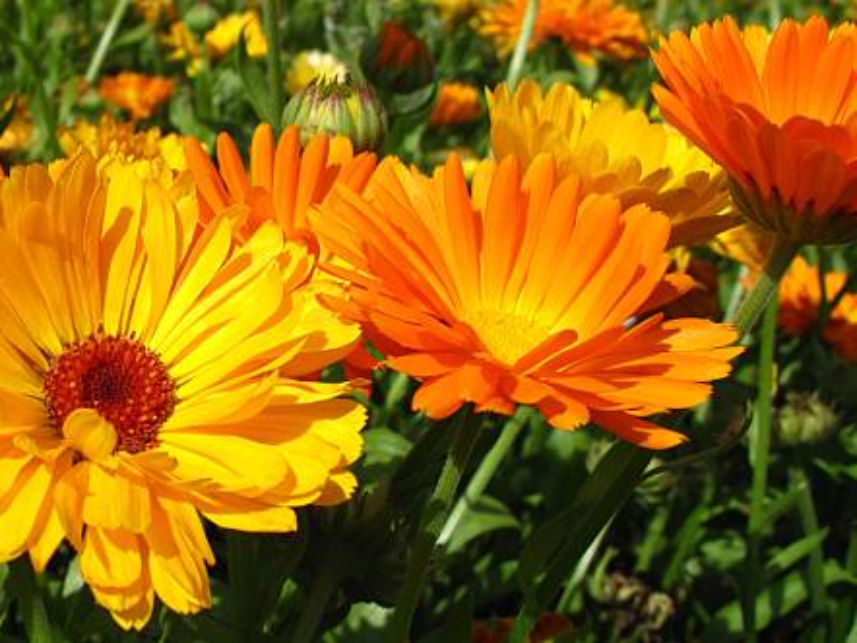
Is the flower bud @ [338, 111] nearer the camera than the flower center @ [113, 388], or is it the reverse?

The flower center is nearer the lens.

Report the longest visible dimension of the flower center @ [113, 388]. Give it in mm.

About 18mm.

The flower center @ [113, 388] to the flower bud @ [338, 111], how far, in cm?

Approximately 8.2cm.

